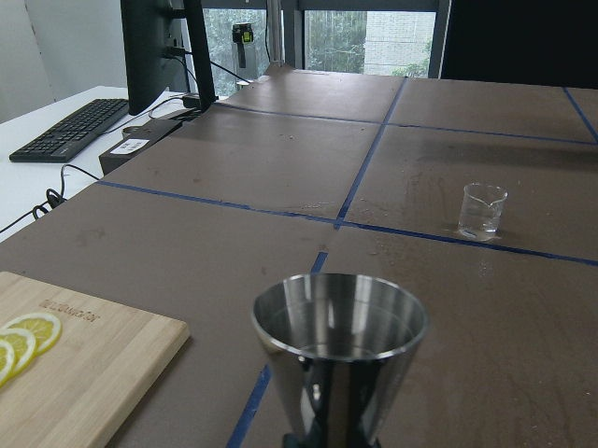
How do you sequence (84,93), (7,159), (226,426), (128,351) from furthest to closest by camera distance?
1. (84,93)
2. (7,159)
3. (128,351)
4. (226,426)

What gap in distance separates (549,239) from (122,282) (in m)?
0.514

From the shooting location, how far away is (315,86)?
1.153m

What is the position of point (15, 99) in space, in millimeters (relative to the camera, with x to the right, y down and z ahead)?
(-1372, -615, 2089)

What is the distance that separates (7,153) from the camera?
1056 millimetres

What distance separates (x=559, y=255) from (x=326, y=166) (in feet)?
1.197

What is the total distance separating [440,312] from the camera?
43.6cm

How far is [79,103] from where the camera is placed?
4.591 feet

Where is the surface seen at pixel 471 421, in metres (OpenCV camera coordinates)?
(0.133, 0.151, 0.336)

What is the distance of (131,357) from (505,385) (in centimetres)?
31.8

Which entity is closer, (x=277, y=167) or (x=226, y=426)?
(x=226, y=426)

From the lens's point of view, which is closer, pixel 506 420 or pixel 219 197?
pixel 506 420

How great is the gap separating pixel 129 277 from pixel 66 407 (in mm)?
179

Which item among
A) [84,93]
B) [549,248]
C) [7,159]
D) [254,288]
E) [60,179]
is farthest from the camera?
[84,93]

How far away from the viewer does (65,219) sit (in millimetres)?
597

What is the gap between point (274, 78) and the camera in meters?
1.224

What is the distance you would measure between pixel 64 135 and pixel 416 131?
862 millimetres

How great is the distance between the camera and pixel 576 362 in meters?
0.381

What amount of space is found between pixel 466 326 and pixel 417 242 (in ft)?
0.475

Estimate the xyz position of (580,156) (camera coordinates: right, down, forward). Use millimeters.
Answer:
(487, -122, 751)

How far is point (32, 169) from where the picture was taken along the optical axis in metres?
0.976

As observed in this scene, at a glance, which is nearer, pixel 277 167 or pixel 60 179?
pixel 277 167

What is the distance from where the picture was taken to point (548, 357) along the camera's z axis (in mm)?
387
